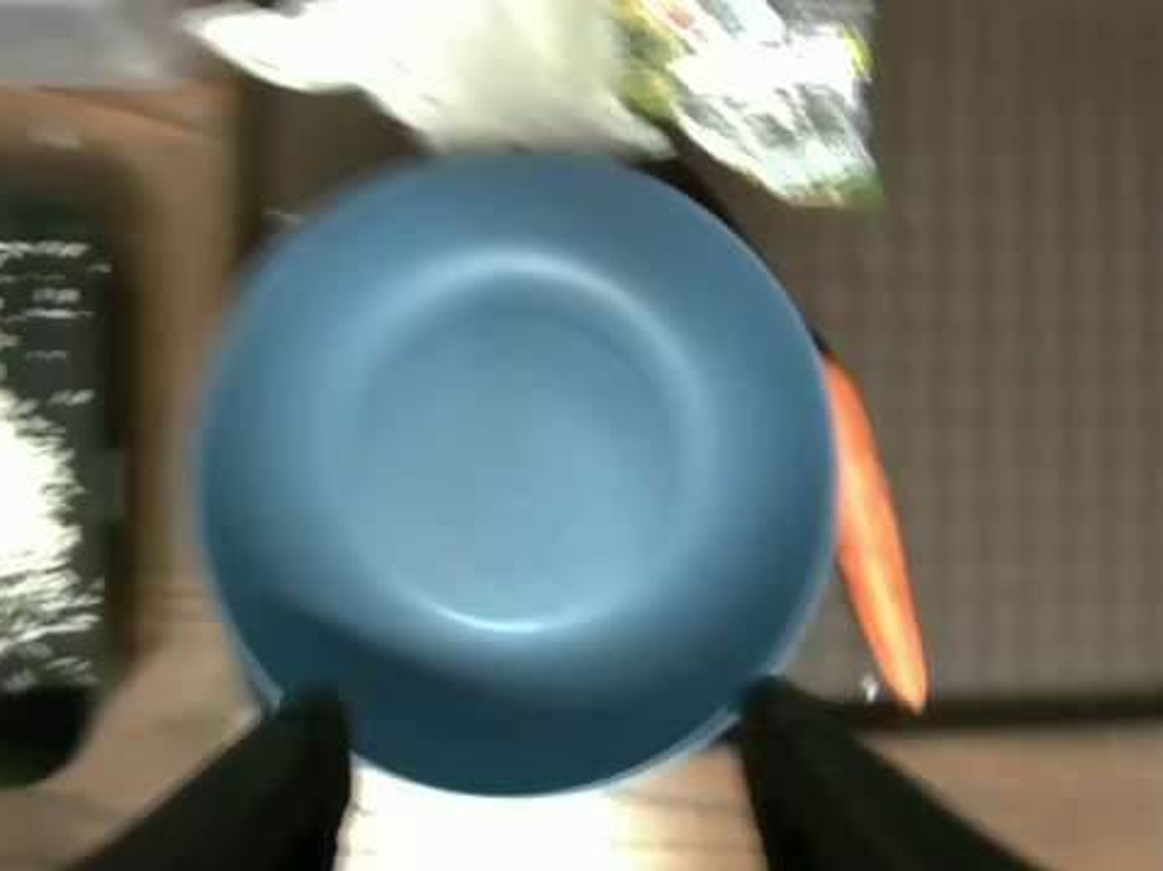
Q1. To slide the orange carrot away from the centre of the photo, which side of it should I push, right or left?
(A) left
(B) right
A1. (A) left

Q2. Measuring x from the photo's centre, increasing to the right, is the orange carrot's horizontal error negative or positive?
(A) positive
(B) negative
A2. (A) positive

